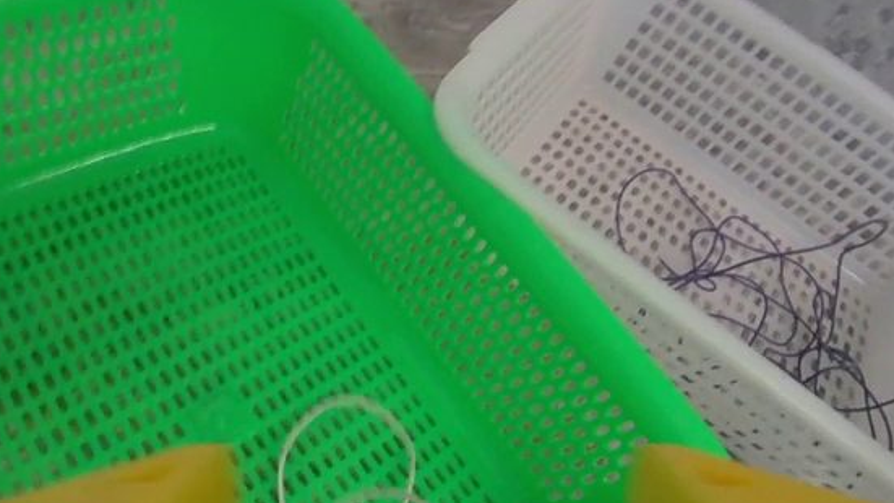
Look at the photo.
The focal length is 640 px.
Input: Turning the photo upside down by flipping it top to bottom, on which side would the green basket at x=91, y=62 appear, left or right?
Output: left
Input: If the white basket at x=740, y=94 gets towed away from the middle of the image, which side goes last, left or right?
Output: left
